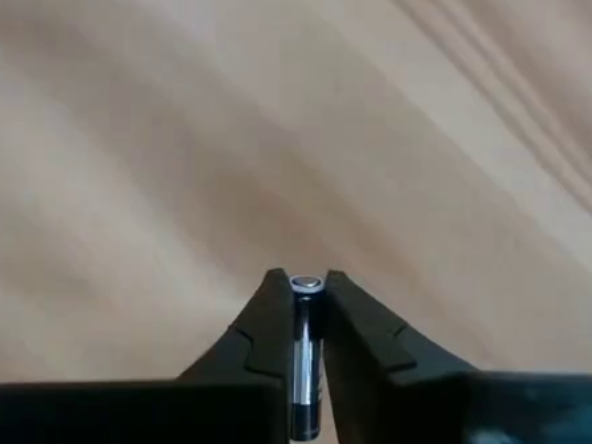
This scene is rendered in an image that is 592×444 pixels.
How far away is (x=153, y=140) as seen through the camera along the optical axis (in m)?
0.13

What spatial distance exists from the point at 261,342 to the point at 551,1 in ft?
0.38

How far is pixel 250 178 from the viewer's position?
13.2 centimetres

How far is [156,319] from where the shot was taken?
147mm

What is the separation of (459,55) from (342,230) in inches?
2.32

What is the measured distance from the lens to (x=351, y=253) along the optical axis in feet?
0.45

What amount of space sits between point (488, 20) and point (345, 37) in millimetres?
38

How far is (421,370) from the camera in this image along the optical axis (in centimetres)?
6.1

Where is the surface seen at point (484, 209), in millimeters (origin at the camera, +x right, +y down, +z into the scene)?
(55, -4, 130)

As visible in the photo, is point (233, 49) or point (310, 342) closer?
point (310, 342)

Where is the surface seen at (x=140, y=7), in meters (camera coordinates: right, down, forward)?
(-0.046, -0.063, 0.122)

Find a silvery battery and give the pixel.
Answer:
(303, 355)

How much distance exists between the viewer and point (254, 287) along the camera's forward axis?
141 millimetres

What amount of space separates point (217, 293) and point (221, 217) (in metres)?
0.03

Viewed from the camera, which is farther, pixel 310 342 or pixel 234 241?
pixel 234 241

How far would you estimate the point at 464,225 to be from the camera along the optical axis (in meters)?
0.13

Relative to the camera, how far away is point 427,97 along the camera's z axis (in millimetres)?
123
